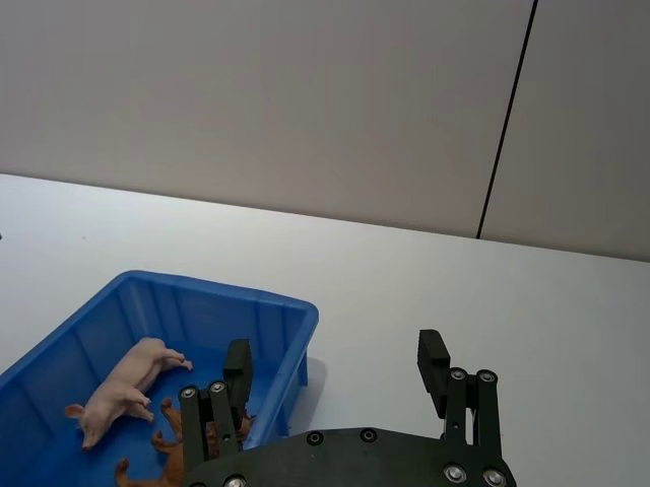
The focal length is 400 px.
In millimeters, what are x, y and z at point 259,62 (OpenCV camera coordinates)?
(-78, -222, 486)

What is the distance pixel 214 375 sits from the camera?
13.30 inches

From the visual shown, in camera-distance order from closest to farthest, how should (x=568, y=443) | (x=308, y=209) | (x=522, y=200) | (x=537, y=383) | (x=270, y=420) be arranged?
(x=270, y=420) → (x=568, y=443) → (x=537, y=383) → (x=522, y=200) → (x=308, y=209)

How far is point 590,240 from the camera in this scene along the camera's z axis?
0.493 metres

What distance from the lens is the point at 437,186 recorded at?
511 mm

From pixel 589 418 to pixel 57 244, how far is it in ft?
1.982

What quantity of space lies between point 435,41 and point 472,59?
1.77 inches

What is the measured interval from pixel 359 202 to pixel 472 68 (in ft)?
0.699

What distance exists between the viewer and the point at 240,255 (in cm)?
49.6

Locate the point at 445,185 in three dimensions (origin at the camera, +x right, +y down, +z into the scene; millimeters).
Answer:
(155, -75, 507)

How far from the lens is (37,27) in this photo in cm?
53.0

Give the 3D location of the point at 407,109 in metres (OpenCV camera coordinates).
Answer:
(0.100, -0.160, 0.471)

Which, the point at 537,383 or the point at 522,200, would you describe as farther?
the point at 522,200

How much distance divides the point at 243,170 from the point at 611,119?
447 millimetres

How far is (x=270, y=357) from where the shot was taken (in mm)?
346

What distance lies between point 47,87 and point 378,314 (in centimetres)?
57.2

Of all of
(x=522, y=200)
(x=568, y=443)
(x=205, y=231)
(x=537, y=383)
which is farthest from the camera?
(x=205, y=231)

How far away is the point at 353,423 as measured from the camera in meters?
0.310

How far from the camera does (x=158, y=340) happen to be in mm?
333

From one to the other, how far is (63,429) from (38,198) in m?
0.451

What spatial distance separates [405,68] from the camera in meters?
0.449

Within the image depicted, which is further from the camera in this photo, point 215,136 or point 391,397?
point 215,136
